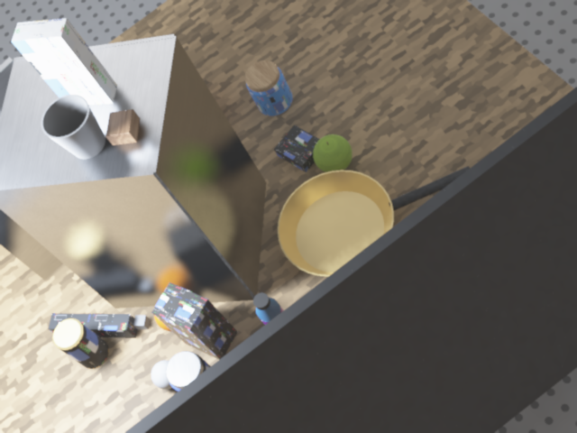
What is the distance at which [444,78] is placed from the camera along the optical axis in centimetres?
201.6

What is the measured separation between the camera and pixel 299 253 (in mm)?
1908

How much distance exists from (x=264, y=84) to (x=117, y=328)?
1.979 ft

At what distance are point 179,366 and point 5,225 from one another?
1.568 ft

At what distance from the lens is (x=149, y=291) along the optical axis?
1890mm

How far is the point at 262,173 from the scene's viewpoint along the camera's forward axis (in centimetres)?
203.6

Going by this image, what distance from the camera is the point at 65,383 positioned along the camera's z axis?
76.00 inches

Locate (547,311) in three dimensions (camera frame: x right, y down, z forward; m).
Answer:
(0.536, 0.197, 1.931)

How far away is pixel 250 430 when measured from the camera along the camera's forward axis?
1523 millimetres

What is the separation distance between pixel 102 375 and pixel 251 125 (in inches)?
25.15

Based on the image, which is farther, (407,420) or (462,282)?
(407,420)

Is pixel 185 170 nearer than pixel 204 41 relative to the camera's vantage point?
Yes

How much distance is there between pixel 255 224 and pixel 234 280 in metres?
0.162

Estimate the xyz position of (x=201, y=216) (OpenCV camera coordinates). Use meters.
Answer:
(-0.153, 0.001, 1.642)

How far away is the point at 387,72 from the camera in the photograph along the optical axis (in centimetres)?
206.7

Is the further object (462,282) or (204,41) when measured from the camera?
(204,41)

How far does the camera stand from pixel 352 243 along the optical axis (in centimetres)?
188.7
